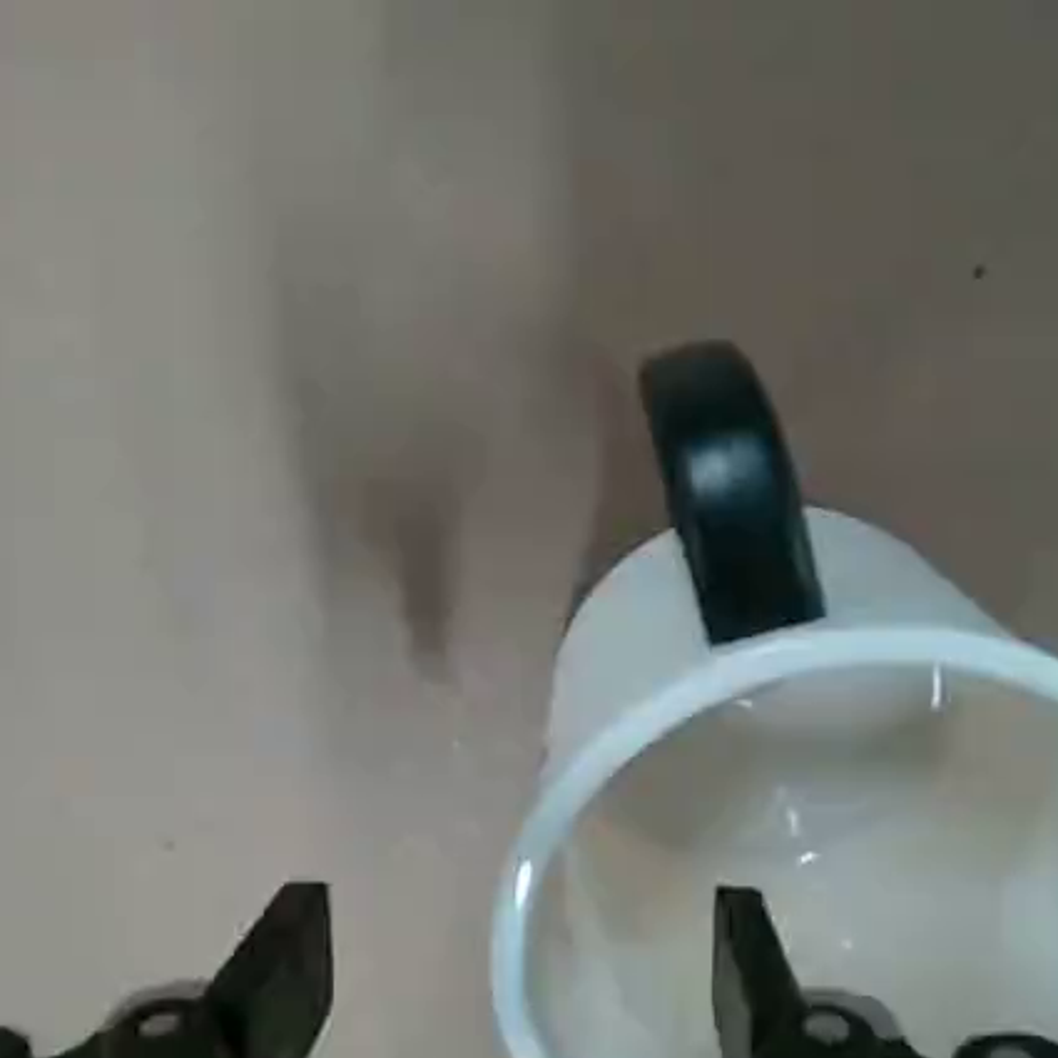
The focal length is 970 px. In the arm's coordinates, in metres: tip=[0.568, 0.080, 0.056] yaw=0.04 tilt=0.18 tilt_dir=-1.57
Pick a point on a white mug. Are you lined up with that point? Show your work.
White mug: pixel (872, 847)
Where the gripper would land: (525, 924)
Offset right in the picture ≈ 0.071 m
Offset up in the picture ≈ -0.018 m (measured parallel to the ground, though from here the point appears above the landing spot)
Picture right, in the arm's axes = (cos(yaw), sin(yaw)) = (cos(0.04), sin(0.04)) = (0.999, 0.040)
Picture up, in the arm's axes = (-sin(yaw), cos(yaw)) = (-0.040, 0.999)
Move = offset right * picture right + offset up * picture up = 0.071 * (0.999, 0.040) + (-0.018) * (-0.040, 0.999) = (0.072, -0.015) m
Goal = tip + move = (0.568, 0.080) + (0.072, -0.015) = (0.640, 0.065) m
Length of the move = sqrt(0.072^2 + (-0.015)^2) = 0.074 m
Lined up (within 0.02 m)? 0.074 >= 0.02, so no
